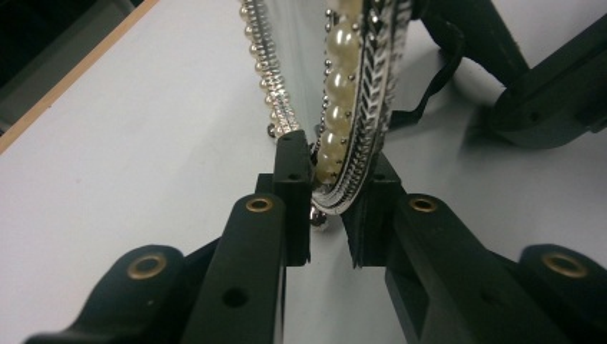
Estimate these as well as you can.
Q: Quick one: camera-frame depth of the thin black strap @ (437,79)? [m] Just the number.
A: 0.152
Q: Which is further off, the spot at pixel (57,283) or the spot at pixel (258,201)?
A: spot at pixel (57,283)
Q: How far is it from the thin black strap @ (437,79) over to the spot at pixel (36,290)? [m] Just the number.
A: 0.242
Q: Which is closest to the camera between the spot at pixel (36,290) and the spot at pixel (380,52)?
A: spot at pixel (380,52)
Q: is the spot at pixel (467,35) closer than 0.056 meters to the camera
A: No
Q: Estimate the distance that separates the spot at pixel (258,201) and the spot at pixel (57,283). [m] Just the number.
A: 0.162
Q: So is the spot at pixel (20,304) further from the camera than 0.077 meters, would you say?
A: Yes
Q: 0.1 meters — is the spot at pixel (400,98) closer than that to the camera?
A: No
